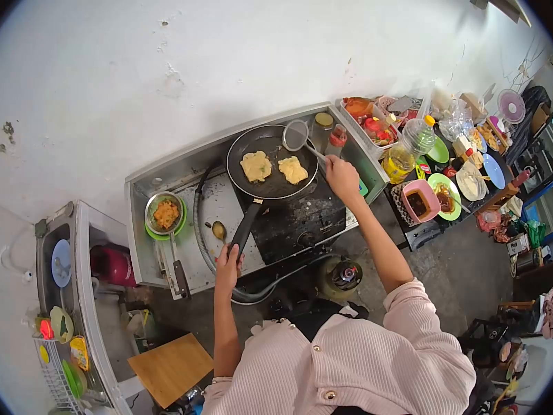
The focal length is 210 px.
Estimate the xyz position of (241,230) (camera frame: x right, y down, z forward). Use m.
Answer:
(-0.077, 0.052, 0.463)

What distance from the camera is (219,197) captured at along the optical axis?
0.742 meters

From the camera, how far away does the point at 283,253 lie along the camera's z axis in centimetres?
60.4

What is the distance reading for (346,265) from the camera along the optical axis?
1.064 metres

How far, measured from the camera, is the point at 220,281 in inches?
15.22

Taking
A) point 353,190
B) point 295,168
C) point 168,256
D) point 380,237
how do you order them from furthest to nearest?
point 168,256 → point 295,168 → point 353,190 → point 380,237

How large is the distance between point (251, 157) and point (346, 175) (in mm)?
302

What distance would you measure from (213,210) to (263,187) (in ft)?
0.795

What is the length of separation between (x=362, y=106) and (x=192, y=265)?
0.792 m

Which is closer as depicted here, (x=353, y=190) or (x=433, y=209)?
(x=353, y=190)

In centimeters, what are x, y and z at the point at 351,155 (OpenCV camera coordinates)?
(26.9, -18.6, 71.0)

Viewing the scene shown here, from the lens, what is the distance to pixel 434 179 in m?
0.677

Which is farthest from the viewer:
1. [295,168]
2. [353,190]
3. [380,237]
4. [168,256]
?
[168,256]

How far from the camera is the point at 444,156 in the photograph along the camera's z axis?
70.6 centimetres

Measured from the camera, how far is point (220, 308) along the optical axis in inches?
14.41

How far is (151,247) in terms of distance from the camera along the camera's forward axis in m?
0.640

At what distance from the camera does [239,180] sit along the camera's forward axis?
57.8 cm

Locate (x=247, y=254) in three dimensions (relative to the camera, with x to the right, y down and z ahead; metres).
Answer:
(-0.091, 0.149, 0.658)

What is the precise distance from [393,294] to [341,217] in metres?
0.314

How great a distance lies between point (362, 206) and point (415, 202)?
0.406m

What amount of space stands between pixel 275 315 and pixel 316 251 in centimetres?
49.0

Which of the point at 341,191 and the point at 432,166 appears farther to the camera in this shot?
the point at 432,166

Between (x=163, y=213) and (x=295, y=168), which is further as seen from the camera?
(x=163, y=213)
